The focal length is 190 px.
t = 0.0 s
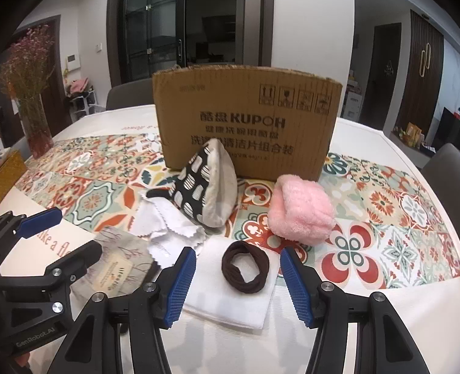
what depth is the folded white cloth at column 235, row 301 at about 14.0 centimetres
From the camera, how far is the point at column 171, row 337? about 11.3 centimetres
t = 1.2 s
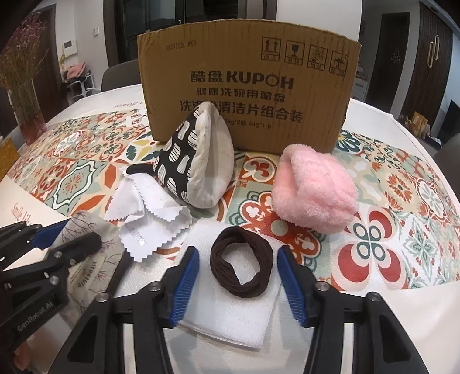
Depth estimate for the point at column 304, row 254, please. about 13.1 centimetres
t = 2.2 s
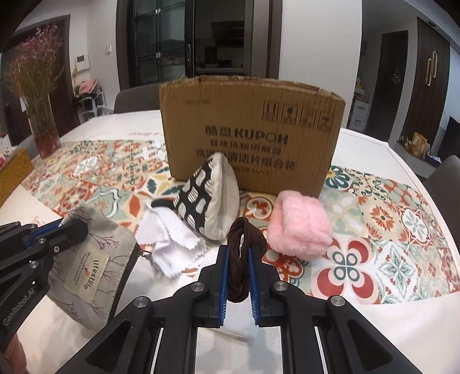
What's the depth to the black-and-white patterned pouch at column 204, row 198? about 20.6 centimetres
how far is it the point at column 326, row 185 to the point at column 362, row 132 about 358.7 centimetres
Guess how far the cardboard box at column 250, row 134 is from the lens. about 22.0 centimetres
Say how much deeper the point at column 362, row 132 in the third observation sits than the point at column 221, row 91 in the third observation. about 260.7 centimetres
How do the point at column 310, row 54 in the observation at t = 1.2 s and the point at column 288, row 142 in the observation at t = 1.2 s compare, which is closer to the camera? the point at column 310, row 54 in the observation at t = 1.2 s
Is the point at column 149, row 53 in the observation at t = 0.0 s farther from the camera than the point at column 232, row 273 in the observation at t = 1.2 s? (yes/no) yes
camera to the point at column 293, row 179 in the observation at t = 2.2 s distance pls about 24.1 centimetres
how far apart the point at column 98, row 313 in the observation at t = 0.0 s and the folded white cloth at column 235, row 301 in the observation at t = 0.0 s about 11.8 centimetres
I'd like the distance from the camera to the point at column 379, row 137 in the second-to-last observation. about 29.0 centimetres
